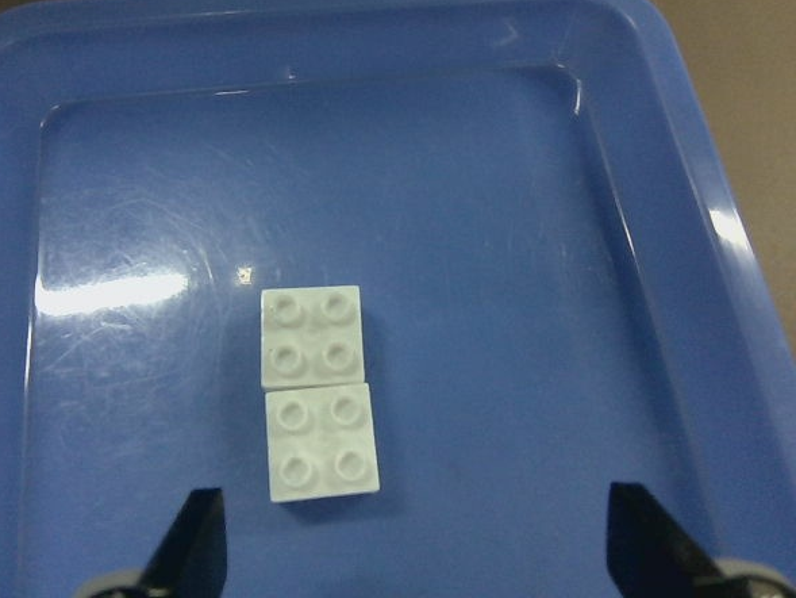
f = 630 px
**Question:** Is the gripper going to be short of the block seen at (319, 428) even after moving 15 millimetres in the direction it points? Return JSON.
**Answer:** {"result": true}

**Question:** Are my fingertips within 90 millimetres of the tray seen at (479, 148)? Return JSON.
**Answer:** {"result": false}

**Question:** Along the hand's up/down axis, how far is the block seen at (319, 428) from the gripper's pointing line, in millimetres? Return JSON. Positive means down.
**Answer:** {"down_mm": -8}

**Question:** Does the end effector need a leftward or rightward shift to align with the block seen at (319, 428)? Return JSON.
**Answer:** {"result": "left"}

